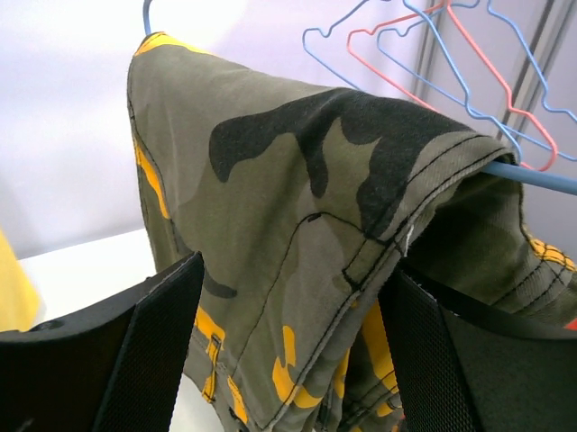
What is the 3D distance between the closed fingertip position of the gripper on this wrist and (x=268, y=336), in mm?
37

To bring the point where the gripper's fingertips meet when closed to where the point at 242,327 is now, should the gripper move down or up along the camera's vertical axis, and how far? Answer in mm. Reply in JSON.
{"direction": "down", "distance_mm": 37}

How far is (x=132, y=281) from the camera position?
0.587 meters

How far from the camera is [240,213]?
15.6cm

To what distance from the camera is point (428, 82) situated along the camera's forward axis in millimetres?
833

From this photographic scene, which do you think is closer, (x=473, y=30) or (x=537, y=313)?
(x=537, y=313)

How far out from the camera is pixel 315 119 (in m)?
0.122

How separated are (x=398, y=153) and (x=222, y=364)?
6.08 inches

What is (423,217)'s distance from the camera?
0.311 ft

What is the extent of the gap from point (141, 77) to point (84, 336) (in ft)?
0.653

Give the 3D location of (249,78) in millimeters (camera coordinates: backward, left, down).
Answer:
(-167, 18, -65)

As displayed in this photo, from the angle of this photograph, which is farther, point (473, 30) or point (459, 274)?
point (473, 30)

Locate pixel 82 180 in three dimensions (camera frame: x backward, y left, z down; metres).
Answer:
(-0.621, 0.363, -0.063)

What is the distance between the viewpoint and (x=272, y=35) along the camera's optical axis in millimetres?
643

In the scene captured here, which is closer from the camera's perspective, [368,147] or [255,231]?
[368,147]

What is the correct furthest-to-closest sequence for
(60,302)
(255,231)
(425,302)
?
(60,302), (255,231), (425,302)

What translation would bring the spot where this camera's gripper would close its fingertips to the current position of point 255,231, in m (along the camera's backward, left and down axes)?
(-0.001, 0.012, -0.011)

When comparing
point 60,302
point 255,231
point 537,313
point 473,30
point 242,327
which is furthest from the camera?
point 473,30

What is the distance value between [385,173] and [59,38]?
0.591 meters

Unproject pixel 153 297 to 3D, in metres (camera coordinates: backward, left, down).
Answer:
(-0.099, 0.038, 0.023)

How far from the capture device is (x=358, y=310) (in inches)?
4.30

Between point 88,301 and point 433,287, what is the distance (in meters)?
0.583

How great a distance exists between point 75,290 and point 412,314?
61.0cm

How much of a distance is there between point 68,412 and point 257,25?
0.671m

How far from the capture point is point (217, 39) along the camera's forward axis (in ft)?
1.978

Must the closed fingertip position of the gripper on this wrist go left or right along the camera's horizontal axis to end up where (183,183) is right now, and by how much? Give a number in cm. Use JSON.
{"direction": "left", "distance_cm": 5.5}

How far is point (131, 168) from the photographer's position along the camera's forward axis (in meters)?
0.648
